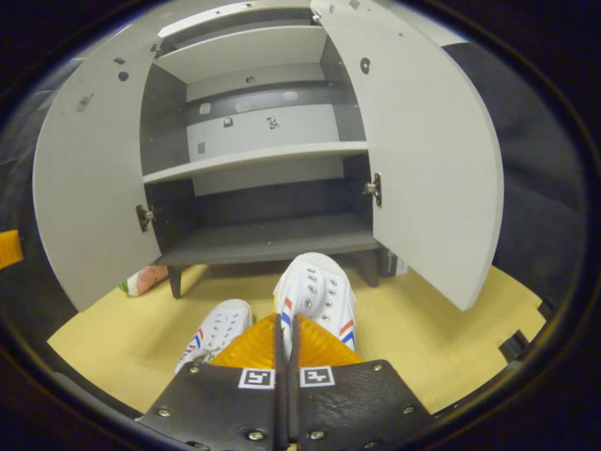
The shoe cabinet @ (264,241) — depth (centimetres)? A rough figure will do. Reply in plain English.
From the viewpoint of this photo, the shoe cabinet @ (264,241) is 44 centimetres away.
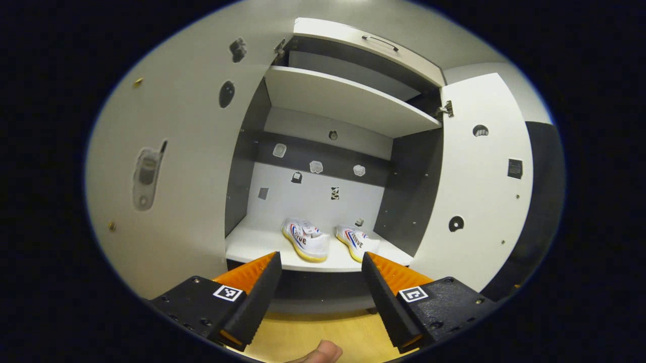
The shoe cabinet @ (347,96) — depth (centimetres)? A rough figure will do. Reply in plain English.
From the viewpoint of this photo, the shoe cabinet @ (347,96) is 34 centimetres away.
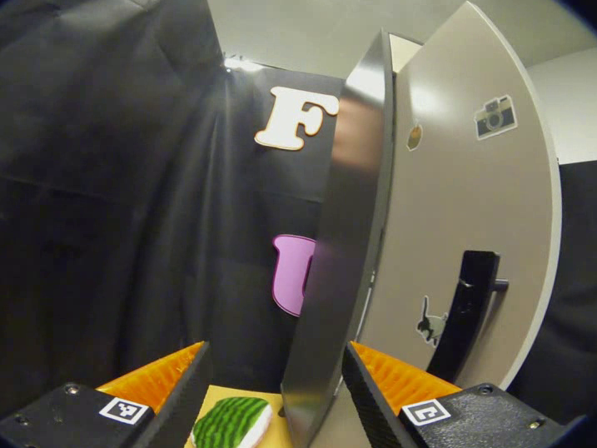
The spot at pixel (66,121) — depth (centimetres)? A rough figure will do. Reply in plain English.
From the viewpoint of this photo, the spot at pixel (66,121) is 25 centimetres away.
